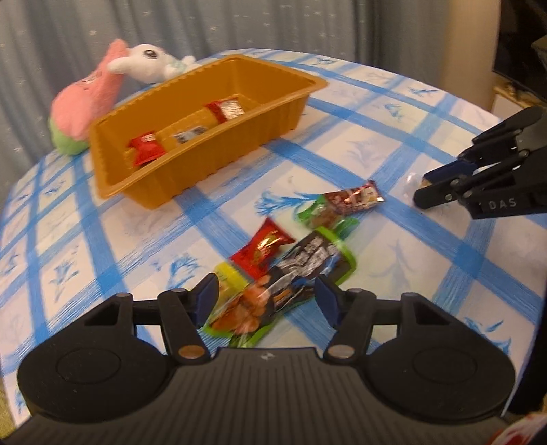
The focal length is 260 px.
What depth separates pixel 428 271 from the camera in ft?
0.554

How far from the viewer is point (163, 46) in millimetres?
582

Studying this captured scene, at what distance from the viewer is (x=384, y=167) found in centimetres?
25.0

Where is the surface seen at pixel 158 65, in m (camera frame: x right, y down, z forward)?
(-0.207, -0.287, 0.394)

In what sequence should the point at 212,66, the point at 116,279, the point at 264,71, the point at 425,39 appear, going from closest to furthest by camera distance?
the point at 116,279 < the point at 264,71 < the point at 212,66 < the point at 425,39

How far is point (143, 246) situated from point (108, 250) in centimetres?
4.7

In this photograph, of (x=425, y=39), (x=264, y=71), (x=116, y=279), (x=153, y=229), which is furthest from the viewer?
(x=425, y=39)

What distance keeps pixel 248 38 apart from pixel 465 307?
0.980 m

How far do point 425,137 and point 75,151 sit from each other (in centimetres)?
59.1

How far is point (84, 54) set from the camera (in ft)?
1.465

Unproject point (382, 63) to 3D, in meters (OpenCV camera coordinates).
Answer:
(0.658, -0.872, 1.158)

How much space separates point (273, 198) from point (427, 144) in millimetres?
208

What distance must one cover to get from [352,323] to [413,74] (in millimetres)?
1447

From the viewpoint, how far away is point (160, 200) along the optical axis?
253mm

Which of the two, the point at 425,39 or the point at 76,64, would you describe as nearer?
the point at 76,64

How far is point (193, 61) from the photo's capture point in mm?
486

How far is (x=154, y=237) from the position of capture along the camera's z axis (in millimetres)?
234

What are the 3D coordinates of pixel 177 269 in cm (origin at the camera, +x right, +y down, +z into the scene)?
(-7.7, 4.5, 20.8)

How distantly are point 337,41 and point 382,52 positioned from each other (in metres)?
0.329

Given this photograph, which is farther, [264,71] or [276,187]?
[264,71]

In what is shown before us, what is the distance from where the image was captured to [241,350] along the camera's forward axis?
2.39 inches

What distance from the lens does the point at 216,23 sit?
0.670 meters

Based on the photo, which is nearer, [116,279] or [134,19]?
[116,279]
